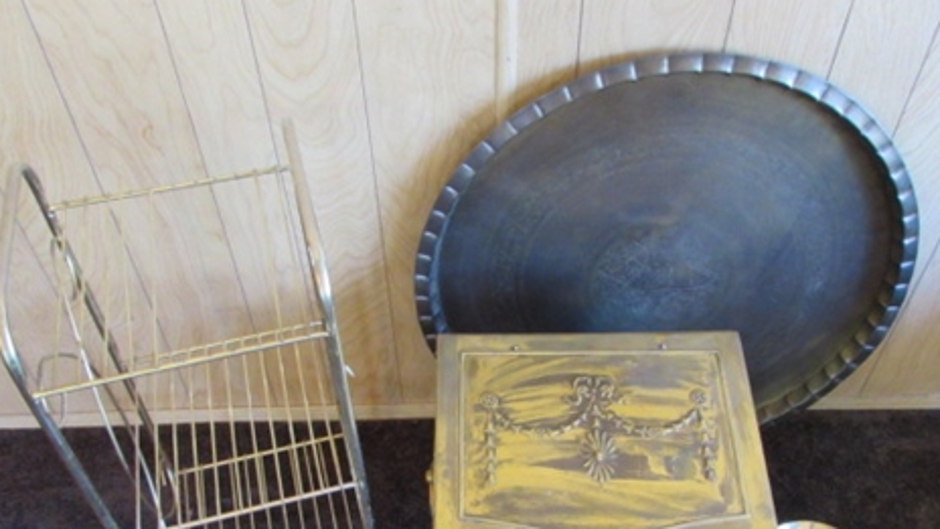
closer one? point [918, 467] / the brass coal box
the brass coal box
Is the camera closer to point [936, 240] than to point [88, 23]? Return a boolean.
false
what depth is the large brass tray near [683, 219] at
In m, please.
1.32 m
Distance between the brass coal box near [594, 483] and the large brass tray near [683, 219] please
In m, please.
0.37 m
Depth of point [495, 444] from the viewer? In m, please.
1.21 m
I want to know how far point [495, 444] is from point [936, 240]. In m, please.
0.70 m
